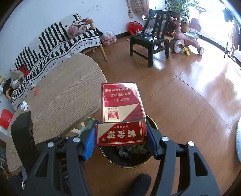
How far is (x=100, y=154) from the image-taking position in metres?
0.545

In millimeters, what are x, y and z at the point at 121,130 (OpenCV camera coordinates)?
(0, 35, 99)

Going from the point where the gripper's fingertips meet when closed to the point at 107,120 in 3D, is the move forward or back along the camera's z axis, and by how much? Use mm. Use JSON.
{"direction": "back", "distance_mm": 22}

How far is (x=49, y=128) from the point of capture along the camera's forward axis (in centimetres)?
21.8

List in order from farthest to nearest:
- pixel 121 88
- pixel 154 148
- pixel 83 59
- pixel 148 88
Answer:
pixel 148 88
pixel 83 59
pixel 121 88
pixel 154 148

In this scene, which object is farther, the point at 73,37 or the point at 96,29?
the point at 73,37

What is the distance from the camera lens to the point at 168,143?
0.066 m

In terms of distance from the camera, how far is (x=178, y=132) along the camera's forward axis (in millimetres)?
514

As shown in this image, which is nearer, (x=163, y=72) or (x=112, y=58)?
(x=163, y=72)

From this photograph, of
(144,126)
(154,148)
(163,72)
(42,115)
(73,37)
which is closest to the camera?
(154,148)

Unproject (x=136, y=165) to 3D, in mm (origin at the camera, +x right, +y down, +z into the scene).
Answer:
(58, 249, 277)

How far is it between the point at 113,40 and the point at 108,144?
6.503ft

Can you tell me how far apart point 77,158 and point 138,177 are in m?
0.549

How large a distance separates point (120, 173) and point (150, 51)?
1079 millimetres

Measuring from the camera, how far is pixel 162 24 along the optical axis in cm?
78.9

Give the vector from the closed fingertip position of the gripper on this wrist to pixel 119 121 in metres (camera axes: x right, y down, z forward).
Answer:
(-0.002, -0.010, -0.022)

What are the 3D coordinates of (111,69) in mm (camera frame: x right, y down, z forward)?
(-121, -350, 1078)

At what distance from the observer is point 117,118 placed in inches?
4.29

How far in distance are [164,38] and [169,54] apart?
239 millimetres

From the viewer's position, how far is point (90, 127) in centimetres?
9.5

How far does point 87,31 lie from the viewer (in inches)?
34.84

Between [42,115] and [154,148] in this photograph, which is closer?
[154,148]

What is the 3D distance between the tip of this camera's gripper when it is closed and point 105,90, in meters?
0.053

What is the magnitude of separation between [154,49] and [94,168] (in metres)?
1.231

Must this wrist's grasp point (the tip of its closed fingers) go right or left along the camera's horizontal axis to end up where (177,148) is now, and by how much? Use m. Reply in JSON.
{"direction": "right", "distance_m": 0.050}

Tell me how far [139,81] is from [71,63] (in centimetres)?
62.7

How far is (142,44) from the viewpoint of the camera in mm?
880
